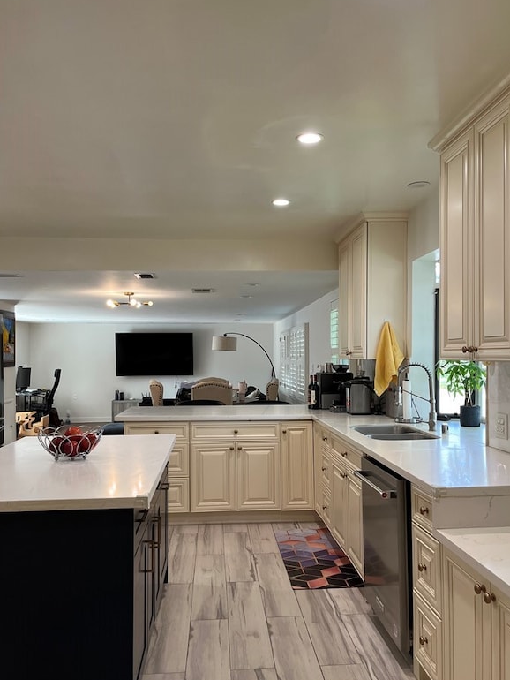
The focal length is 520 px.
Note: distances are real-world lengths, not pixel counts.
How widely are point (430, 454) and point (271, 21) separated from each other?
1915mm

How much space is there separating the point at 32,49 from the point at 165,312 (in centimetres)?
709

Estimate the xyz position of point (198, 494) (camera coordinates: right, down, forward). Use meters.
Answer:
(-0.46, 1.26, 4.23)

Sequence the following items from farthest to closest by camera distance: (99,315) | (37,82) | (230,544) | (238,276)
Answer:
(99,315) > (238,276) > (230,544) > (37,82)

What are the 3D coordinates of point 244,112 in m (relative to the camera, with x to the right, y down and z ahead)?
(-0.04, -0.95, 2.20)

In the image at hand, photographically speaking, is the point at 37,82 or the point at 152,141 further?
the point at 152,141

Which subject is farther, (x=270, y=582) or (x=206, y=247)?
(x=206, y=247)

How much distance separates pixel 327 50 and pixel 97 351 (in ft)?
35.7

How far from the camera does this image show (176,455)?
13.9 feet

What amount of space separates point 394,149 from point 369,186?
0.57 metres

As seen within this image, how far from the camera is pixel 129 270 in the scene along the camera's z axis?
14.9ft

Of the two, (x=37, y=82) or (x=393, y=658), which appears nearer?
(x=37, y=82)

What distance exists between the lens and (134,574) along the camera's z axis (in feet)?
6.16

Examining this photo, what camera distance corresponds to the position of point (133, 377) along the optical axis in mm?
11895

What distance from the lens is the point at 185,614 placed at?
2.80 meters

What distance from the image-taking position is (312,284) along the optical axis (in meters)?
5.62

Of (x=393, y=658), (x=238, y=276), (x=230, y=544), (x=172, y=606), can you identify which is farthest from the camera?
(x=238, y=276)

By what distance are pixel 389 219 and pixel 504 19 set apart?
2.17 m

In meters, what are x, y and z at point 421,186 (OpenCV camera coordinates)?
(1.02, -0.94, 3.22)

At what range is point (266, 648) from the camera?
2.44 meters

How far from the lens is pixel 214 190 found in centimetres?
323

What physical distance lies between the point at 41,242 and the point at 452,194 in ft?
11.3

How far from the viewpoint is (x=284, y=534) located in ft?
13.3
